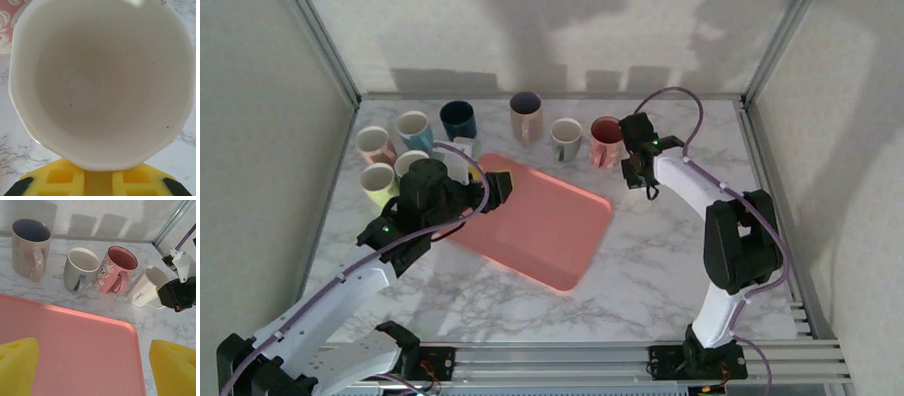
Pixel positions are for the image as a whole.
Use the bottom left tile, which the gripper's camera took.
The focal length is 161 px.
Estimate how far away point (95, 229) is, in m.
0.631
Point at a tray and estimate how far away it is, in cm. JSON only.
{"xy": [65, 335], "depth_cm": 36.1}
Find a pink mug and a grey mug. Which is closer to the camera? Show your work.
Pink mug: pixel (116, 269), depth ≈ 39.6 cm
Grey mug: pixel (79, 269), depth ≈ 35.5 cm
Depths: 35.5 < 39.6
Closer to the camera: grey mug
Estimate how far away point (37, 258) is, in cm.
33.6
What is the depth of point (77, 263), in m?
0.412
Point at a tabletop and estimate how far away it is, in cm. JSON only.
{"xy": [183, 327], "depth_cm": 52.3}
